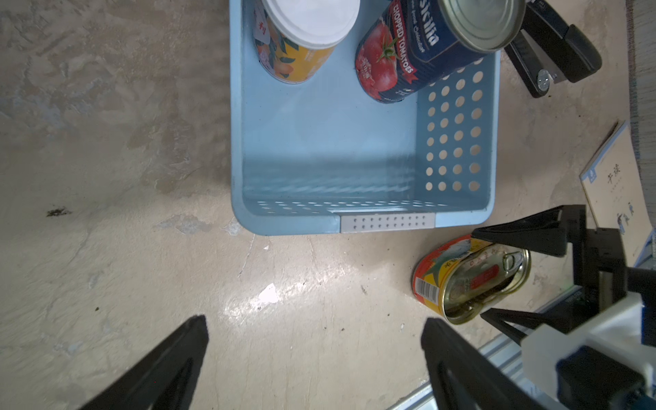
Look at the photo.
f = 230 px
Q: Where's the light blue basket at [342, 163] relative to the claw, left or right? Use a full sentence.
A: To line up with the light blue basket at [342, 163], the gripper must shift right.
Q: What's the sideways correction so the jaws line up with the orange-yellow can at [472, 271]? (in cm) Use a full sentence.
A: The lateral move that lines the hand up with the orange-yellow can at [472, 271] is 17.2 centimeters right.
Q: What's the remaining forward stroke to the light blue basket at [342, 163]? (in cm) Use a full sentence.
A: Looking down the gripper's axis, the fingertips are behind the light blue basket at [342, 163] by 16.5 centimeters.
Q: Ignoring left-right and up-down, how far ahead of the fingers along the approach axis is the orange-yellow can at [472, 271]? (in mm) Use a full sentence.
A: Counting only the direction the gripper points, the orange-yellow can at [472, 271] is ahead of the jaw tips by 135 millimeters.
